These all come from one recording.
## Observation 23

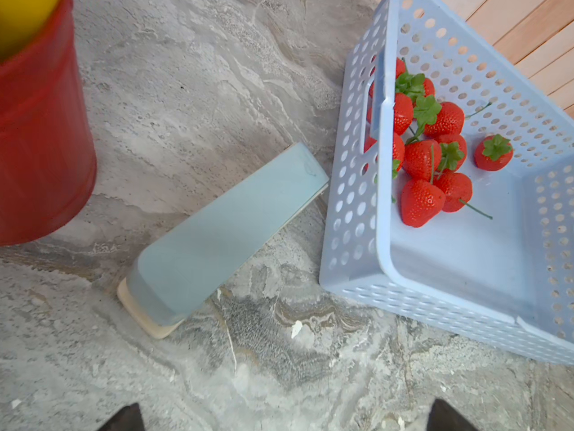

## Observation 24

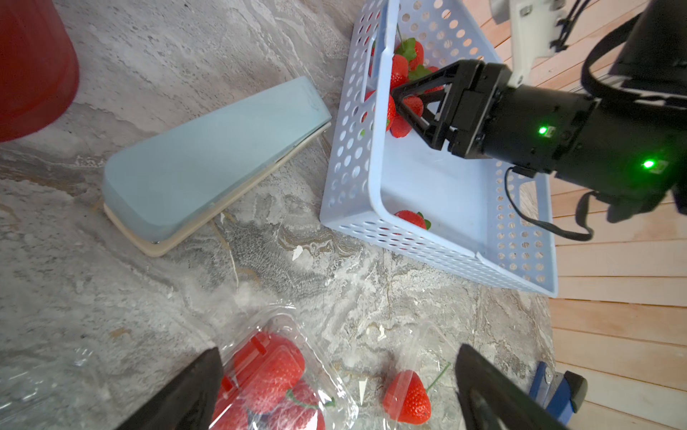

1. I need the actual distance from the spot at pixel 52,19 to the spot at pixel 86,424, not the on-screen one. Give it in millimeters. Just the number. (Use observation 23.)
166
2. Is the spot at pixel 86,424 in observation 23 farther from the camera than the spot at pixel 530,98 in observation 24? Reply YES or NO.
NO.
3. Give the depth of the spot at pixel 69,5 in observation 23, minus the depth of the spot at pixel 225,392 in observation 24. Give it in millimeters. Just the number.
-40
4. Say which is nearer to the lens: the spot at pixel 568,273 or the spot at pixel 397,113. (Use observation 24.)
spot at pixel 397,113
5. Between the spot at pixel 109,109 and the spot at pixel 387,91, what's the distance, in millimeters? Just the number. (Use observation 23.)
181
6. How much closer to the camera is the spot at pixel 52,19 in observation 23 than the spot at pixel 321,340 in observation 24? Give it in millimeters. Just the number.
113
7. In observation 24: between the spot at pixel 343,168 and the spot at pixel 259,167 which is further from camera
spot at pixel 343,168
